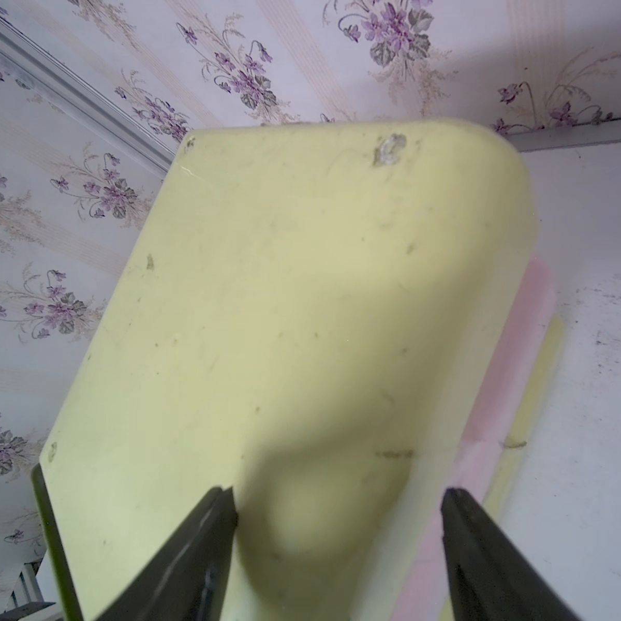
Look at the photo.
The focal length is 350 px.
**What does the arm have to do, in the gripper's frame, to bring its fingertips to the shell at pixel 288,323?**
Getting the fingertips onto the shell at pixel 288,323 requires moving 1.4 cm left, 3.5 cm up and 3.4 cm forward.

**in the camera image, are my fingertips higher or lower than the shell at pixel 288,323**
In the camera image, the fingertips appear lower than the shell at pixel 288,323.

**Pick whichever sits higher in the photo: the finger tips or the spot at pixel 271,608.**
The finger tips are higher in the photo.

